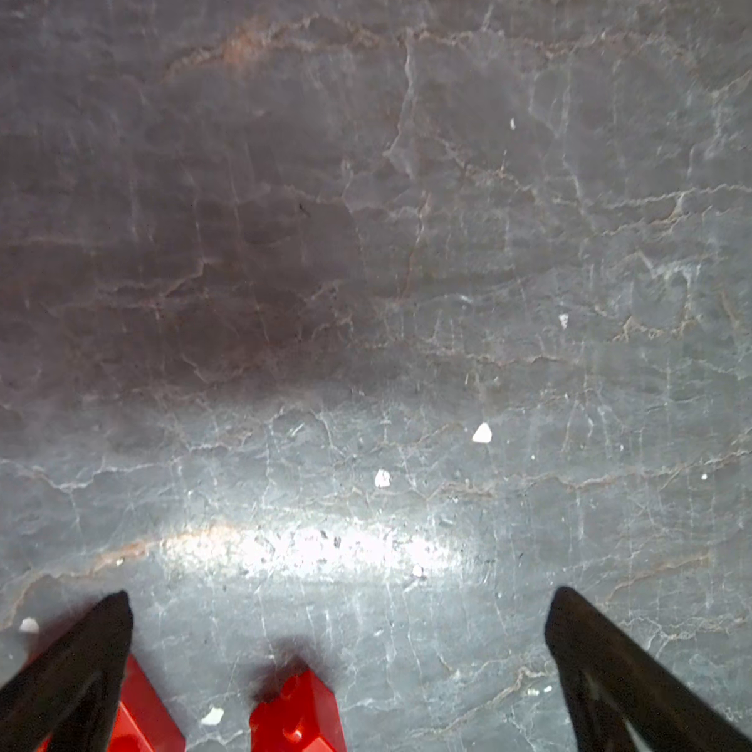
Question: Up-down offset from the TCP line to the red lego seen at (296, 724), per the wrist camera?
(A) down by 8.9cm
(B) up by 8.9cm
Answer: (A) down by 8.9cm

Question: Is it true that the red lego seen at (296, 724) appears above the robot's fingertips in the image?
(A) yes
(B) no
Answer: (B) no

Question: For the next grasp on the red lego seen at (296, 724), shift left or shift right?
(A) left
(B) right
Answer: (A) left

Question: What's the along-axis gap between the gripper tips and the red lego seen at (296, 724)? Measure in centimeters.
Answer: 2.3cm

